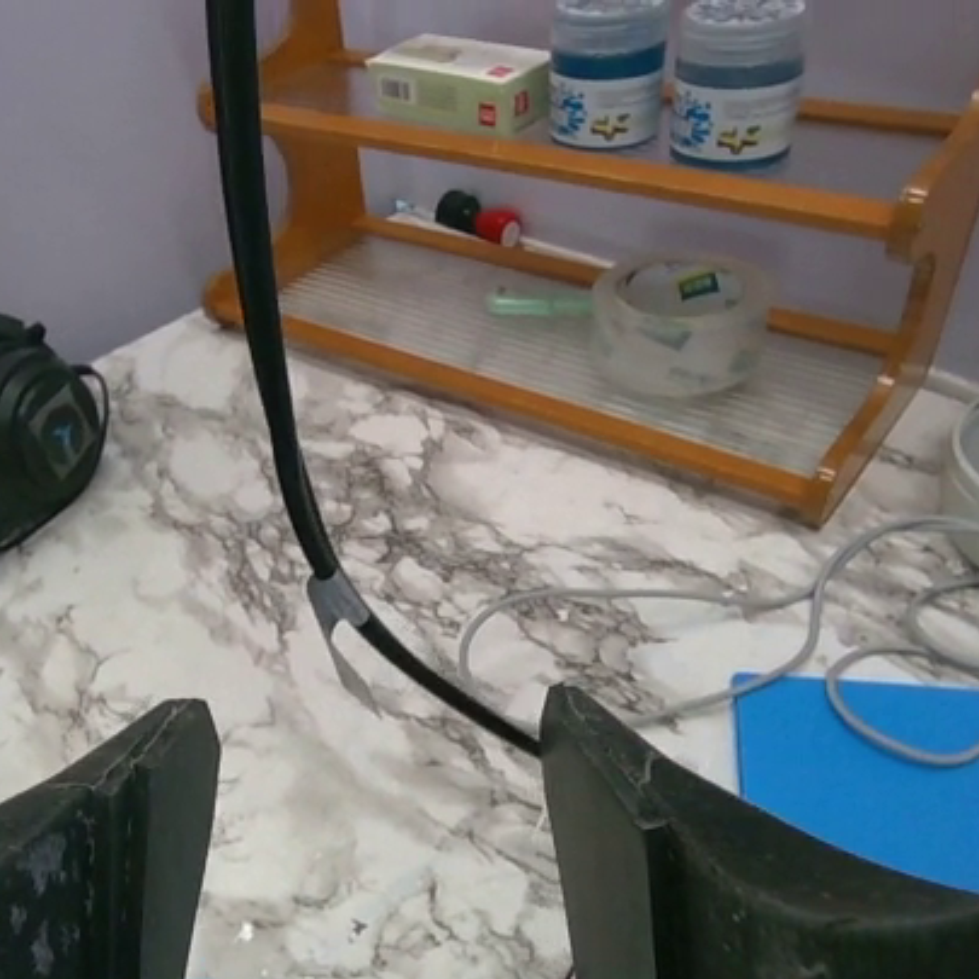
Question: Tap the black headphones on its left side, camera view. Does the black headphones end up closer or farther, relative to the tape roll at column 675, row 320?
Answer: Closer

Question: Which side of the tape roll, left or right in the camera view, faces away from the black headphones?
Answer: Right

